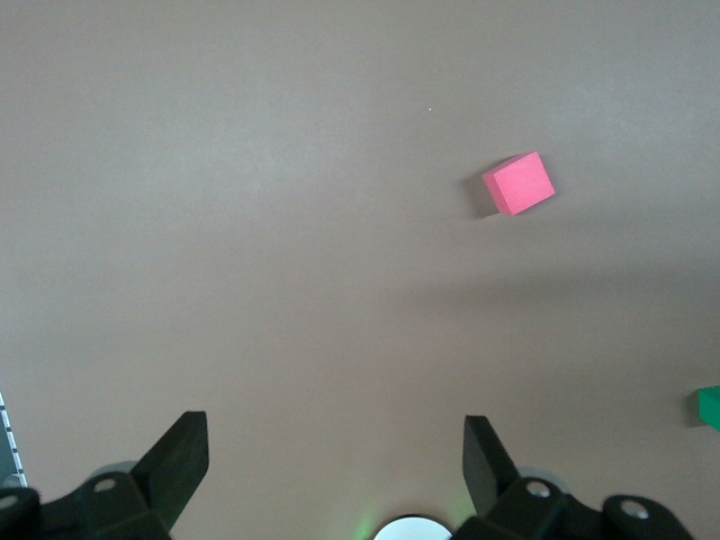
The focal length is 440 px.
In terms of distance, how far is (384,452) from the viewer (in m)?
0.693

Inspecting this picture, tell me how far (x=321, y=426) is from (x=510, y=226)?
41.9 cm

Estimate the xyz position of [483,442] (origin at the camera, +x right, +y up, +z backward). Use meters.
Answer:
(0.036, -0.050, -0.130)

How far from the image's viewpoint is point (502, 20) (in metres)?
0.561

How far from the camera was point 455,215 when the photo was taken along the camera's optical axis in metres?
0.614

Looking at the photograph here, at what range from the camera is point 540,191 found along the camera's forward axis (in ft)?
1.788

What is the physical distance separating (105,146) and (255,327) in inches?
13.22

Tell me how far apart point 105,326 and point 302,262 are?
0.328m

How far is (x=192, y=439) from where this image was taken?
138 millimetres

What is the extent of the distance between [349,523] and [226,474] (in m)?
0.220

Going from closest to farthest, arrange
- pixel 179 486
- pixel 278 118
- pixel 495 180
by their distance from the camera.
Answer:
pixel 179 486 → pixel 495 180 → pixel 278 118

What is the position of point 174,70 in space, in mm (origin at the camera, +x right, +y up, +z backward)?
(-257, 279, -590)

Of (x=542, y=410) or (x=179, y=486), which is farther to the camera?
(x=542, y=410)

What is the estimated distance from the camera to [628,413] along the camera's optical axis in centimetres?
66.2

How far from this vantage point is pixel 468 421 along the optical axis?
0.145m

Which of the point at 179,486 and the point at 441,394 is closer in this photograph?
the point at 179,486

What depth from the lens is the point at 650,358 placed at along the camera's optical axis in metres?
0.643
